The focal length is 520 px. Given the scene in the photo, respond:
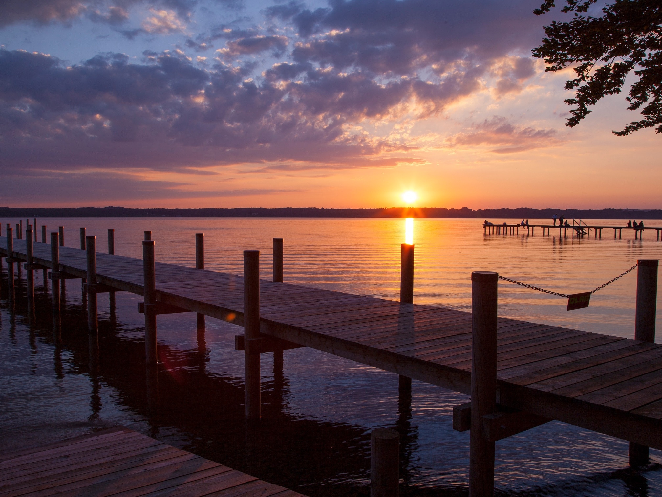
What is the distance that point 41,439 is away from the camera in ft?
23.9

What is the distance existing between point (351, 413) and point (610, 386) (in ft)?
15.1

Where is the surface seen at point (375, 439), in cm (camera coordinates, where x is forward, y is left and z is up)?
(333, -29, -124)

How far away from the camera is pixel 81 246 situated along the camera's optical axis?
2291 cm

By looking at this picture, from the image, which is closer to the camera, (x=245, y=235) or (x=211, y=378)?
(x=211, y=378)

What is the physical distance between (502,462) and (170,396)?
559 centimetres

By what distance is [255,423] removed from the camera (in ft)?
25.3

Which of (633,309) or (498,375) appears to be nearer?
(498,375)

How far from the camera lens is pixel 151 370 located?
33.1ft

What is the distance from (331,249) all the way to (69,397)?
38397mm

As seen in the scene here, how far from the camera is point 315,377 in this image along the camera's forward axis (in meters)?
10.2

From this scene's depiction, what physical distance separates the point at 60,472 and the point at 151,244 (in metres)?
6.12

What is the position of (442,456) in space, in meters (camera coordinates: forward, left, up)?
(6.87, -1.49, -2.78)

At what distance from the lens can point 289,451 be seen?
692cm

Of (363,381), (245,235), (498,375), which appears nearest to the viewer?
(498,375)

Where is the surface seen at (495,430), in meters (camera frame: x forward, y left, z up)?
(4.41, -1.40, -1.55)

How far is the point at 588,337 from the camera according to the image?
6294 millimetres

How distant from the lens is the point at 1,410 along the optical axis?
8381mm

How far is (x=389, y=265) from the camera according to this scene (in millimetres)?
32591

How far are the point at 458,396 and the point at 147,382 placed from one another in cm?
581

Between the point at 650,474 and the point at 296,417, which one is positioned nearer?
the point at 650,474

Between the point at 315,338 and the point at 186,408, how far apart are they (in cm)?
324

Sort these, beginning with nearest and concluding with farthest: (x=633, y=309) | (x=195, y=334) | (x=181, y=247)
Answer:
(x=195, y=334)
(x=633, y=309)
(x=181, y=247)
